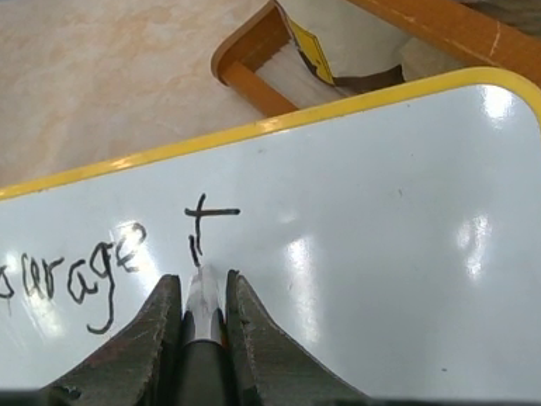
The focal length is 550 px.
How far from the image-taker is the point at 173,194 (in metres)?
0.232

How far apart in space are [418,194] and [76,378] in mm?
151

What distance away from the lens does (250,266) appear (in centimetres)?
22.6

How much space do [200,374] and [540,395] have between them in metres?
0.156

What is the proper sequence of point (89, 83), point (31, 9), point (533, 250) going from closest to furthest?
1. point (533, 250)
2. point (89, 83)
3. point (31, 9)

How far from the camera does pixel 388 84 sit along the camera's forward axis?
1.353 ft

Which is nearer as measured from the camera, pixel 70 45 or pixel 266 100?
pixel 266 100

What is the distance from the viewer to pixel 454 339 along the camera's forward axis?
20.6 cm

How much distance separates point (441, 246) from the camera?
0.669ft

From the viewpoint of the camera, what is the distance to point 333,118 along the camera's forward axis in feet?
0.681

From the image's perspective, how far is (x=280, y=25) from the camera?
0.476 m

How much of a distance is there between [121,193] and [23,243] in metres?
0.063

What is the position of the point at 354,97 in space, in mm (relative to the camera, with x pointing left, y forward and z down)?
(-30, 204, -38)

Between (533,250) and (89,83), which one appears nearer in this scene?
(533,250)

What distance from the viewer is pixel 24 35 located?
0.669 metres

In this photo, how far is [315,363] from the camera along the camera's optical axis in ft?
0.305

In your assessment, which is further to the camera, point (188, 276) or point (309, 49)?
point (309, 49)

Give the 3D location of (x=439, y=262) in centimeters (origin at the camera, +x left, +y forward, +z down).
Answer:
(-6.1, 20.5, 2.1)

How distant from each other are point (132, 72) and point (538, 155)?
449 millimetres

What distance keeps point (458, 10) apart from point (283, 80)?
236 mm

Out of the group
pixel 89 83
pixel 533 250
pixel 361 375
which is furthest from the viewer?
pixel 89 83

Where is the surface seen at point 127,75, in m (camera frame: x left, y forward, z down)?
(0.148, 0.559, -0.132)

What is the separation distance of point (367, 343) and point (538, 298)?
6.2 cm
